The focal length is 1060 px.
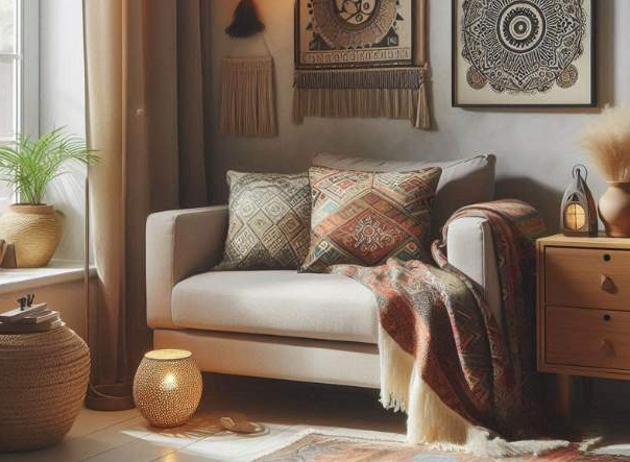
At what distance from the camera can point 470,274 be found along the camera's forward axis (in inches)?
123

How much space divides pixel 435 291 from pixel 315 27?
146 cm

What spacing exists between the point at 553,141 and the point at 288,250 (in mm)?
1005

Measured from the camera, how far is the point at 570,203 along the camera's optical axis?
334 centimetres

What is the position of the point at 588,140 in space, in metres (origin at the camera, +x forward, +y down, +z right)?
(3.32, -0.29, 0.87)

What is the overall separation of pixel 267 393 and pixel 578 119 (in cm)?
146

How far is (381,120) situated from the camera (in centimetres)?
403

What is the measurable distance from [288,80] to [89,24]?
2.75 feet

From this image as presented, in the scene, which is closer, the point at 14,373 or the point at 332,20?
the point at 14,373

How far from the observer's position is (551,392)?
340 cm

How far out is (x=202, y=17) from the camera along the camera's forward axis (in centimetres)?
432

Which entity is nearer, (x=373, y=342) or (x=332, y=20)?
(x=373, y=342)

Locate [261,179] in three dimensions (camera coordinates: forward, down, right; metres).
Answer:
(3.81, -0.18, -0.19)

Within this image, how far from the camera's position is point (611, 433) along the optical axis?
3238 mm

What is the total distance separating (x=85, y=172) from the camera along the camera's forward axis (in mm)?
3859

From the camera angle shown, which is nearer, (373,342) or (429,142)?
(373,342)

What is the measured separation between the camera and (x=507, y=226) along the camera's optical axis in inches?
125

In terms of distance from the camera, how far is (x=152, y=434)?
3.25 meters

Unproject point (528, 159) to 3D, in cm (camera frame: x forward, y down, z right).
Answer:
(374, -26, 76)

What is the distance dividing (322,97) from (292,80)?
0.16 metres

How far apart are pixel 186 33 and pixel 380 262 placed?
1362 millimetres
